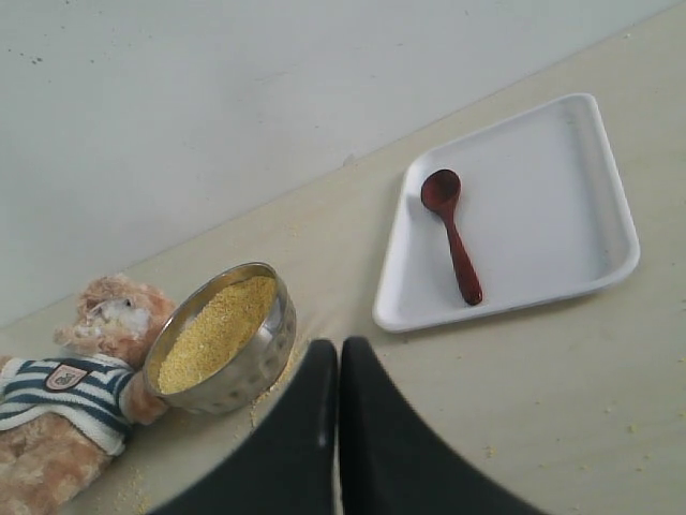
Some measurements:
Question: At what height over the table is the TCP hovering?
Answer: 19.1 cm

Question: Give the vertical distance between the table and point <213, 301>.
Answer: 5.2 cm

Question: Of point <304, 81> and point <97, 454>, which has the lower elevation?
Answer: Point <97, 454>

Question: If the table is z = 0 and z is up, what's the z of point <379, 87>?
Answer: 7.5 cm

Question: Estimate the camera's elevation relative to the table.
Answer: 26.9 cm

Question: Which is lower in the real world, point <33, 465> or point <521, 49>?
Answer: Point <521, 49>

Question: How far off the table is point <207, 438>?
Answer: 0.0 cm

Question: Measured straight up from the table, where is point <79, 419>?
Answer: 6.7 cm

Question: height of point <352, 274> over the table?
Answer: 0.0 cm

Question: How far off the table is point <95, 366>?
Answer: 7.6 cm

